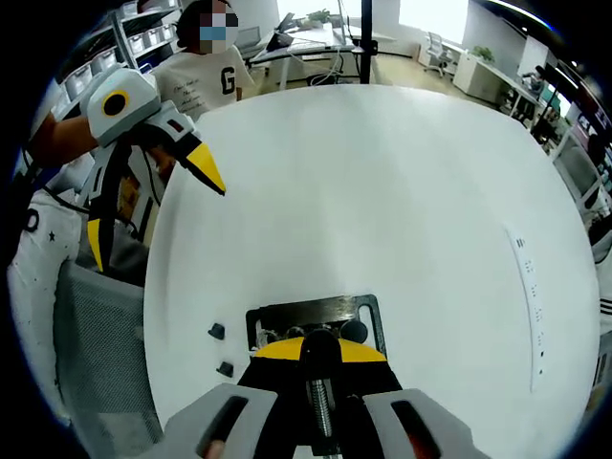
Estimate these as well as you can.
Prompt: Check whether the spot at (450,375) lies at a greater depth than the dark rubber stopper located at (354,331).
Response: Yes

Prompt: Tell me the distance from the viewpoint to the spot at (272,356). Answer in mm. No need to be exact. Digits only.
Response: 82

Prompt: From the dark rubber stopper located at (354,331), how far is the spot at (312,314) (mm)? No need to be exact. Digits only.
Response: 40

